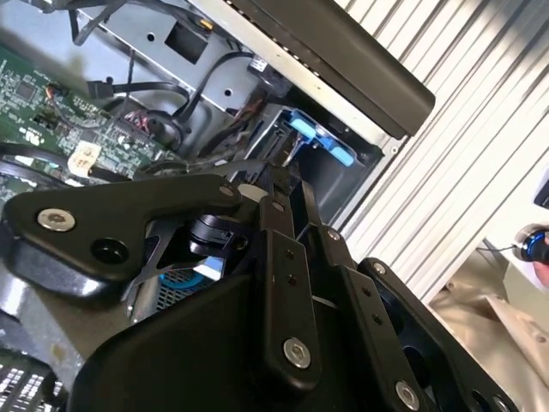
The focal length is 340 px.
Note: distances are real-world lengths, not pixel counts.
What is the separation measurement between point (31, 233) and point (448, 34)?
0.421 meters

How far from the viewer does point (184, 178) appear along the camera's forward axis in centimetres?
10.4

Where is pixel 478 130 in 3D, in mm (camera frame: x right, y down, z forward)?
(245, -90, 402)

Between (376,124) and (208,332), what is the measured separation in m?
0.168

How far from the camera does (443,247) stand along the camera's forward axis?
1.483 feet

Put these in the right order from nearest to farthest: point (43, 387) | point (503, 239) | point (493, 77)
point (43, 387)
point (493, 77)
point (503, 239)

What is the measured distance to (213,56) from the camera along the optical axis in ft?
0.765

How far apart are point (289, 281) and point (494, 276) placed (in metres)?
0.861

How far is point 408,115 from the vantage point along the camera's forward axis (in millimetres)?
200

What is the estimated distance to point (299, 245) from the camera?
0.324 feet

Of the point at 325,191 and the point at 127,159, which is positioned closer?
the point at 325,191

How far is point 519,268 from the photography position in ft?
2.042

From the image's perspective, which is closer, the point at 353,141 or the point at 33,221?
the point at 33,221

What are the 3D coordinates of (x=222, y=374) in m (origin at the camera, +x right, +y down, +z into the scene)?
(-0.009, 0.031, 0.061)

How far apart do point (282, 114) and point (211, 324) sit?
0.518ft

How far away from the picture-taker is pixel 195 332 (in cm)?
6.6

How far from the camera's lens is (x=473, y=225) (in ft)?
1.474

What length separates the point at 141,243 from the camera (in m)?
0.074

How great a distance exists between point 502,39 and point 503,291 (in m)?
0.613

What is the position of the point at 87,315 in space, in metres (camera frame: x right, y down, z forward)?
(-0.035, 0.021, 0.063)

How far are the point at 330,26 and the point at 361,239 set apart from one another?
29.2 cm

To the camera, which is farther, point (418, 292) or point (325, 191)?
point (418, 292)

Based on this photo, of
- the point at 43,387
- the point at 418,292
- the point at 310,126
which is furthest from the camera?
the point at 418,292
